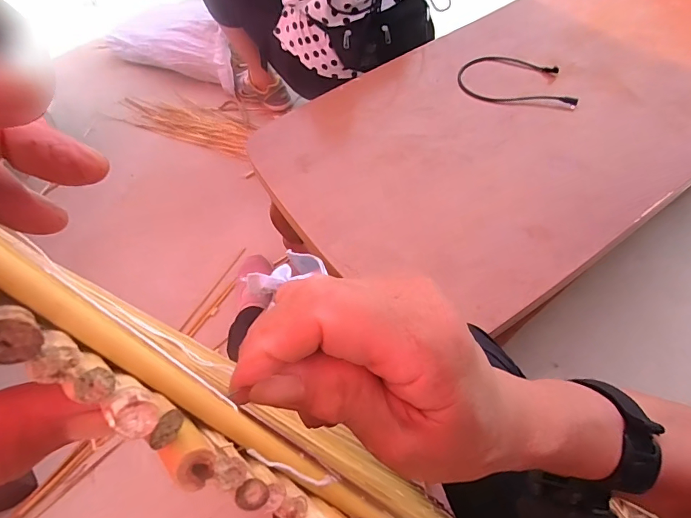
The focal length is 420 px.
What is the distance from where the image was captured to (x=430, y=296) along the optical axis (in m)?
0.147

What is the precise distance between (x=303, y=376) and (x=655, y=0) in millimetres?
1343

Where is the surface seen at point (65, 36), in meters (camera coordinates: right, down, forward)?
(-1.135, -0.908, 1.793)

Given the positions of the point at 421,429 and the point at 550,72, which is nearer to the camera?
the point at 421,429

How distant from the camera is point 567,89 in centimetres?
81.7

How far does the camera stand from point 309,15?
0.962 meters

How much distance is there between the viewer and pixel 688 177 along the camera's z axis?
0.663 meters

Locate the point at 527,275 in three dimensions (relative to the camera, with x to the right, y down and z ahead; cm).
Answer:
(26.3, 2.4, 58.7)

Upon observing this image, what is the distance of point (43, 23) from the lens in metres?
1.823

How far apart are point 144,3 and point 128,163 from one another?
3.974ft

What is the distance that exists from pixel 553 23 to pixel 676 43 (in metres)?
0.310

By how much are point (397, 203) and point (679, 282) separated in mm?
786

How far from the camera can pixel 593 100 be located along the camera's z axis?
0.790m

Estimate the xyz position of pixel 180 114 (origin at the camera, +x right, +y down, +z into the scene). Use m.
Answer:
(-0.548, -0.486, 1.450)

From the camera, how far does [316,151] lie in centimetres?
76.5

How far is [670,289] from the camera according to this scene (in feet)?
3.177

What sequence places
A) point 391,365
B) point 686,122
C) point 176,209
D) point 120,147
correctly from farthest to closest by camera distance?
point 120,147 > point 176,209 > point 686,122 > point 391,365

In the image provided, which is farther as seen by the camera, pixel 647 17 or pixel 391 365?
pixel 647 17

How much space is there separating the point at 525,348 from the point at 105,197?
112.6cm

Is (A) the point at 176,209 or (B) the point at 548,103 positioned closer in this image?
(B) the point at 548,103

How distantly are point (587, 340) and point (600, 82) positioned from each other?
0.536 meters

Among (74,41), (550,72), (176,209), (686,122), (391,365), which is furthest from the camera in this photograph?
(74,41)

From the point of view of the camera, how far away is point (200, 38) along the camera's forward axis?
1388 millimetres
